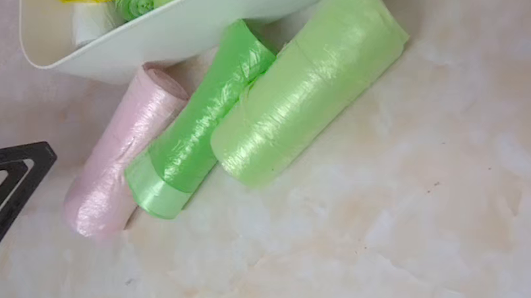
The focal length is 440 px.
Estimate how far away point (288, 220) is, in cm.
31.2
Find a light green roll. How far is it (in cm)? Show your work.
Position in the image: (349, 43)
Edge pixels: (222, 165), (383, 4)
Span in pixels = √((383 − 222)² + (165 − 4)²) = 228 px
Actual span ≈ 13.4 cm
Depth = focal length × actual span / span in pixels = 440 × 13.4 / 228 = 25.9 cm
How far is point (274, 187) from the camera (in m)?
0.321
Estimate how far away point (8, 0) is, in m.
0.546
